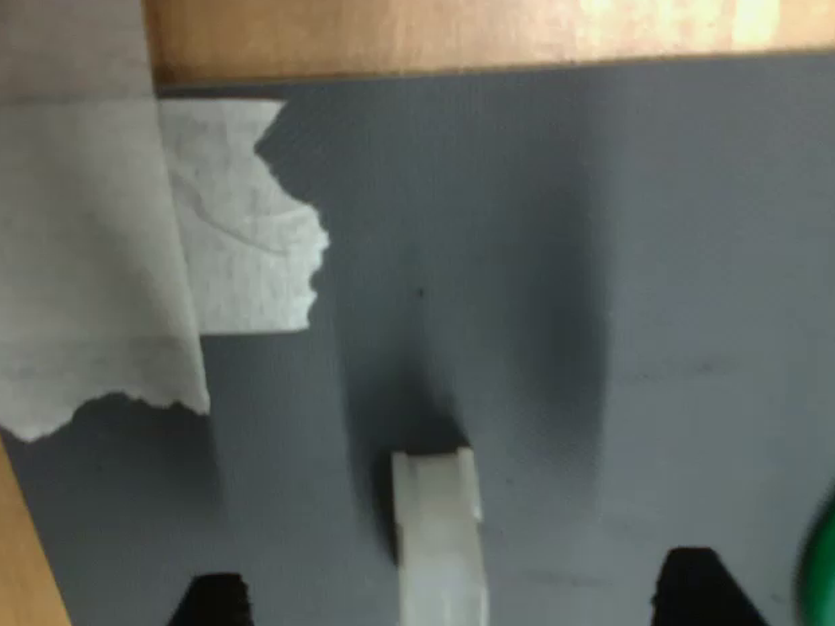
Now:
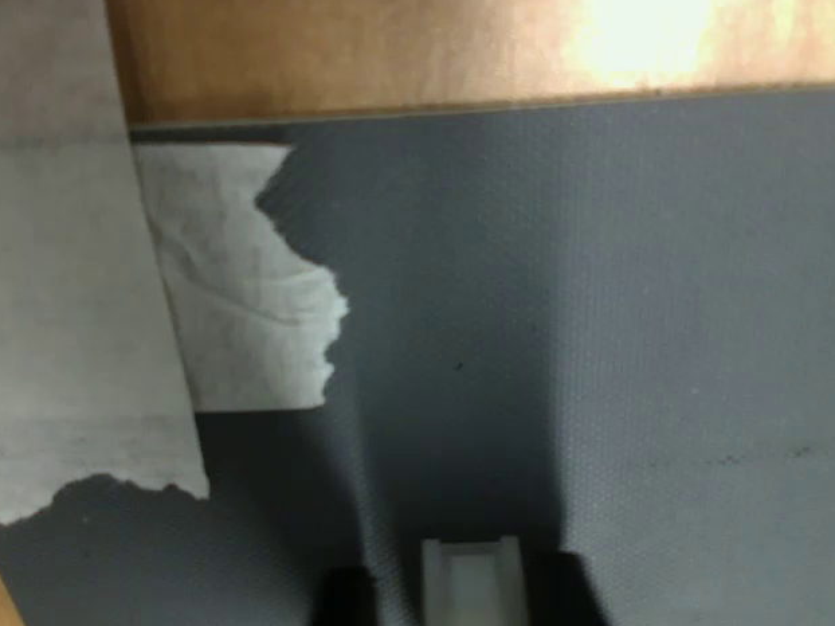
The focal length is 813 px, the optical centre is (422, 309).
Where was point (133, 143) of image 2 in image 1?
[159, 98]
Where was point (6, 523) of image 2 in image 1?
[29, 439]
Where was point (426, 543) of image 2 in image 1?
[395, 455]
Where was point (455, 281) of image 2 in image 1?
[416, 218]
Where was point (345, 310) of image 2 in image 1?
[327, 243]
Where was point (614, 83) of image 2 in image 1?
[538, 55]
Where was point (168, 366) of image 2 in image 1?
[178, 292]
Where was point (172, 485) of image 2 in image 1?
[178, 402]
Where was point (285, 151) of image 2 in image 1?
[279, 105]
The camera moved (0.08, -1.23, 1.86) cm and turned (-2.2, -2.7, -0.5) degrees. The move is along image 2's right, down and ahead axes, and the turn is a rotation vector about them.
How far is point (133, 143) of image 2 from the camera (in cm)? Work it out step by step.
In image 1: (159, 98)
Lens distortion: small
Corrected for the turn = (159, 98) rotated by (2.2, 2.7, 0.5) degrees = (200, 65)
Parallax in y = 65 - 143 = -78 px
Pixels from centre = 65 - 309 = -244 px
Depth = (focal length * move down - pixels from centre * move ahead) / parallax = (813 * (-1.23) - (-244) * 1.86) / (-78) = (-999.99 - (-453.84)) / (-78) = -546.15 / (-78) = 7.0 cm
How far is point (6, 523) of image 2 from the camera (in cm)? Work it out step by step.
In image 1: (29, 439)
Lens distortion: small
Corrected for the turn = (29, 439) rotated by (2.2, 2.7, 0.5) degrees = (76, 402)
Parallax in y = 402 - 523 = -121 px
Pixels from centre = 402 - 309 = 93 px
Depth = (focal length * move down - pixels from centre * move ahead) / parallax = (813 * (-1.23) - 93 * 1.86) / (-121) = (-999.99 - 172.98) / (-121) = -1172.97 / (-121) = 9.7 cm
